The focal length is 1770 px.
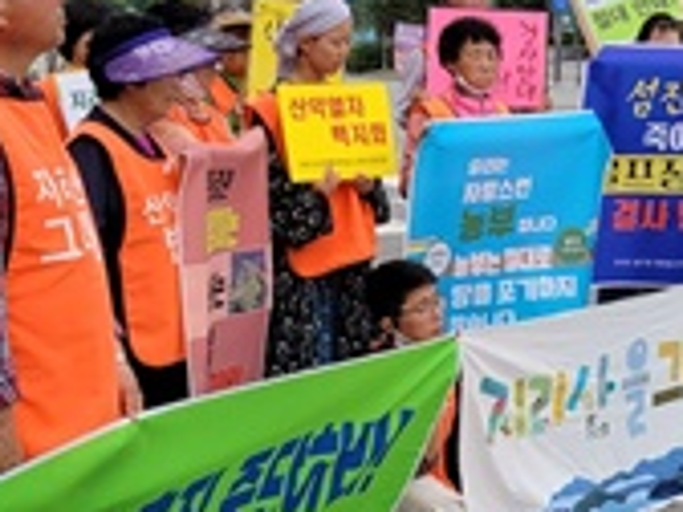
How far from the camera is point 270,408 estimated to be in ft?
13.1

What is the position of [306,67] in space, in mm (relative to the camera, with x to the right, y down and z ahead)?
(-115, -661, 6250)

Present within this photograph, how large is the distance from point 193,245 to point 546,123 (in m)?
2.20

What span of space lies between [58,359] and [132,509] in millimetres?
331

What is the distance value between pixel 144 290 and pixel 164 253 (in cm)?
10

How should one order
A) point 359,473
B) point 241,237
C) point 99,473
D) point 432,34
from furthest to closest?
point 432,34 > point 241,237 > point 359,473 > point 99,473

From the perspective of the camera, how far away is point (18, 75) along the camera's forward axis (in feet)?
11.9

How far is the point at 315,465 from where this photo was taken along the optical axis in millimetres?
4382

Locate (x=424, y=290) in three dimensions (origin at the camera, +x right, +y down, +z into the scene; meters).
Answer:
(0.29, 0.12, 6.05)

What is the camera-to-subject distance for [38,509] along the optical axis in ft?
10.3

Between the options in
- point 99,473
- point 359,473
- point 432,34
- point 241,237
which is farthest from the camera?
point 432,34

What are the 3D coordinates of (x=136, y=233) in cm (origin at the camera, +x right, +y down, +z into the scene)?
(-50, -6, 449)

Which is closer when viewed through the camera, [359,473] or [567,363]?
[359,473]

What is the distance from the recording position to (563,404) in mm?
5888

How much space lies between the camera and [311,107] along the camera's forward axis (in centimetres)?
597

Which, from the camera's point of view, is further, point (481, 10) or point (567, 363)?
point (481, 10)

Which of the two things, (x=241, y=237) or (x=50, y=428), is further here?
(x=241, y=237)

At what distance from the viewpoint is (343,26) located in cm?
628

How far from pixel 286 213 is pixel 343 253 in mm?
256

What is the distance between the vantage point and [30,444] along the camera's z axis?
358 centimetres

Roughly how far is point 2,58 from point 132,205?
2.89 ft

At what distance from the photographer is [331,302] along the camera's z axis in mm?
6157

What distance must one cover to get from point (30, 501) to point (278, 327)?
295 cm
